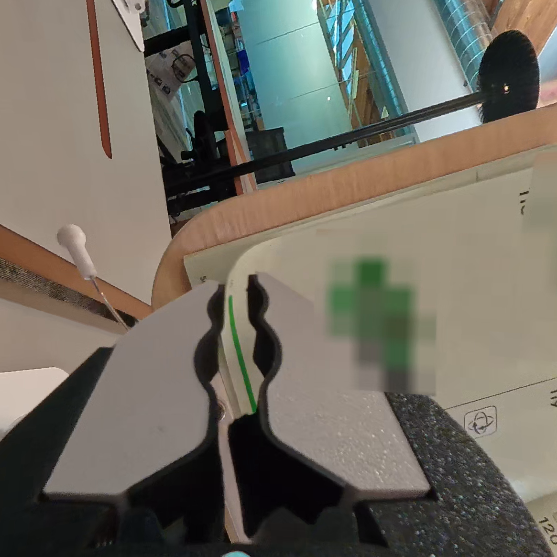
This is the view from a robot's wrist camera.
Is the curled page at <478, 349> out past 40 cm from the camera? Return a boolean.
false
What distance separates the spot at pixel <214, 122> from the camera? In centimetres, please.
208.1 cm
Estimate how far from the lens the spot at pixel <1, 254> is. In centimetres, please.
24.5 cm
How far is it from the curled page at <478, 349> over to the spot at pixel <1, 254>? In centimetres, please.
29.3 cm
Compute the norm of the vector from the spot at pixel <214, 122> to the spot at pixel <34, 336>. In centimetres, please.
199.6 cm
From the spot at pixel <523, 353>, how far is the spot at pixel <115, 456>? In centimetres, please.
20.6 cm
I'm wondering how far the spot at pixel <223, 501> is from the spot at pixel <0, 314>. In centimetres, please.
21.1 cm
